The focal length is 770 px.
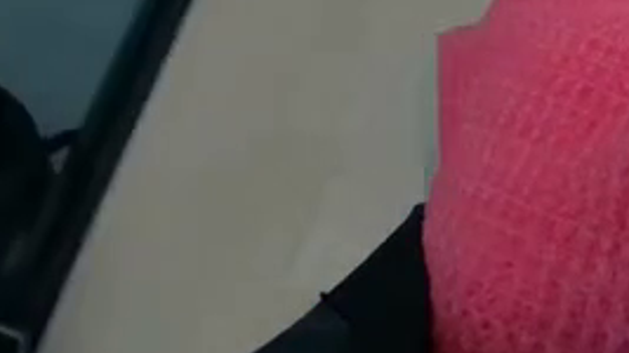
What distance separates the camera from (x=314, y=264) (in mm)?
268

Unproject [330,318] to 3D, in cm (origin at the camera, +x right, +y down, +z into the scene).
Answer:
(0.2, 1.3, 7.3)

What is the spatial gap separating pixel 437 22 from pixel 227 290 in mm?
126

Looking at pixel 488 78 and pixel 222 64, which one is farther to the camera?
pixel 222 64

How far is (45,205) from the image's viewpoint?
0.965 feet

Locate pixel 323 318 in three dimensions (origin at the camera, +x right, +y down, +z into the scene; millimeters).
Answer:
(1, 13, 73)

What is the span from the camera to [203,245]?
0.917 feet

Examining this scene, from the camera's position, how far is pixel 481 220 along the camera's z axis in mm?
75

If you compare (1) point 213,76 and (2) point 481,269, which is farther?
(1) point 213,76

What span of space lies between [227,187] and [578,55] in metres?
0.22

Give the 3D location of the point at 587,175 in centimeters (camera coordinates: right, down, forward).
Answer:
(2.6, 0.0, 7.1)

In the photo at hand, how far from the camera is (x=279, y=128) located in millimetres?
291

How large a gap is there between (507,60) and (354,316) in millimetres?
32

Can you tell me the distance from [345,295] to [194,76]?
0.791 ft

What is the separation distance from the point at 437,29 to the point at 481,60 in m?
0.21

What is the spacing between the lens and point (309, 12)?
308 millimetres

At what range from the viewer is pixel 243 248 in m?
0.28

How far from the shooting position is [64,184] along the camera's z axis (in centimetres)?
30.0

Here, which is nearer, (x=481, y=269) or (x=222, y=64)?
(x=481, y=269)

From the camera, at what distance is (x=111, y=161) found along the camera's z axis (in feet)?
0.99

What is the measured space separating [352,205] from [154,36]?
0.11 meters
